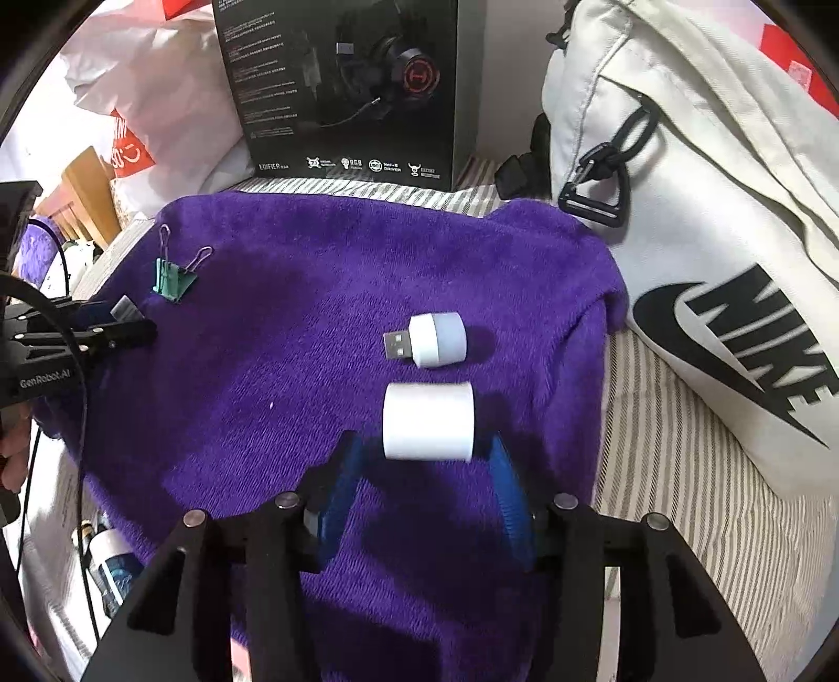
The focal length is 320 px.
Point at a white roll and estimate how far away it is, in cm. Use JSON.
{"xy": [426, 420], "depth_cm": 10.9}
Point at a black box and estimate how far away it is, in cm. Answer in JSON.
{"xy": [342, 88], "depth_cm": 17.3}
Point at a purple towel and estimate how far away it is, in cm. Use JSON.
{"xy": [269, 361], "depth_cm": 15.2}
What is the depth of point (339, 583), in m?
0.100
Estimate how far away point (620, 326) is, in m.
0.158
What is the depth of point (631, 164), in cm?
9.6
